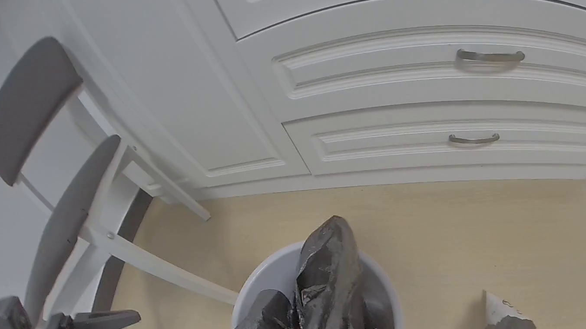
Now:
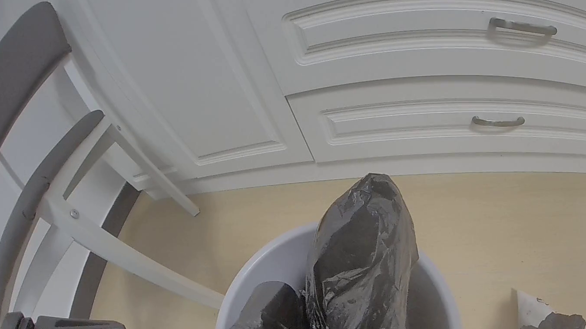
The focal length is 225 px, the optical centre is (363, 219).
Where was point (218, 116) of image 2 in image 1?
[223, 138]
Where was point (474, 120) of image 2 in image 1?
[451, 138]
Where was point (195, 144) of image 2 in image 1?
[205, 160]
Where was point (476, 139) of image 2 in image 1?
[455, 154]
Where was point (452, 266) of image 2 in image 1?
[430, 269]
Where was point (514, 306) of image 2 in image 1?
[483, 306]
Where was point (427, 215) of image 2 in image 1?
[411, 223]
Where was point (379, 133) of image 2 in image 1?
[366, 150]
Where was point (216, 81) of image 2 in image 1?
[220, 110]
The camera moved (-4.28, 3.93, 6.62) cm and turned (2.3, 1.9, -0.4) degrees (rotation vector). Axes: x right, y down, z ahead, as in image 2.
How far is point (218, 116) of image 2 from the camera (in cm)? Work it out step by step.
In image 1: (223, 138)
Lens distortion: too large to triangulate
Depth by eye: about 40.9 cm
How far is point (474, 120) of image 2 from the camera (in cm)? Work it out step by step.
In image 1: (451, 138)
Lens distortion: too large to triangulate
Depth by eye: about 38.4 cm
